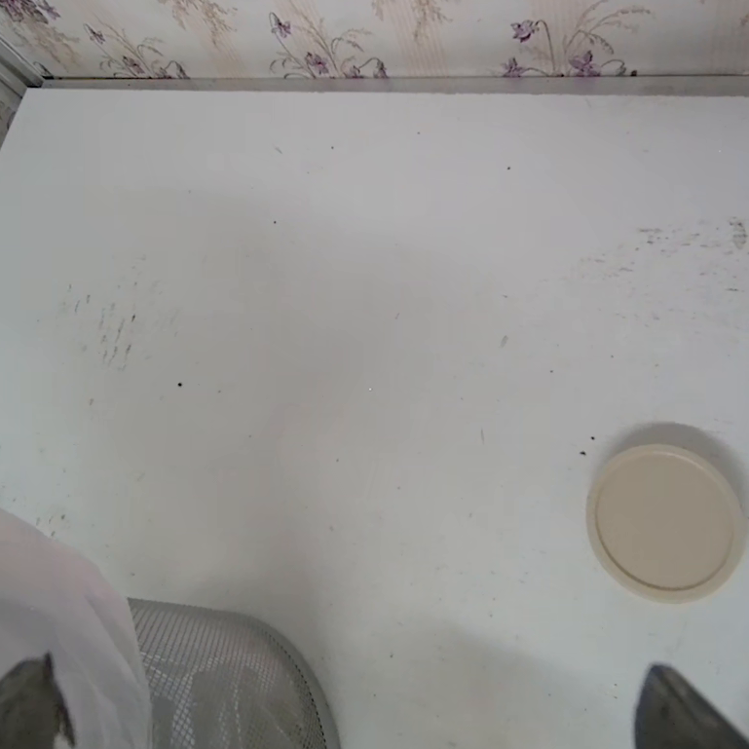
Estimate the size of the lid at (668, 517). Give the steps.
Physical size ≈ 8.0 cm
Edge pixels: (630, 587), (701, 458)
Apparent size = √((701 − 630)² + (587 − 458)²) = 147 px
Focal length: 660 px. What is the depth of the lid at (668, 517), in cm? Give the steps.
Depth = focal length × physical size / apparent size = 660 × 8.0 / 147 = 35.9 cm
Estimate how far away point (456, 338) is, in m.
0.464
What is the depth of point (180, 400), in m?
0.542
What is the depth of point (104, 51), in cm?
71.5
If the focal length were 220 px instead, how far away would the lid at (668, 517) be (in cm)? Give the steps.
Depth = focal length × physical size / apparent size = 220 × 8.0 / 147 = 12.0 cm
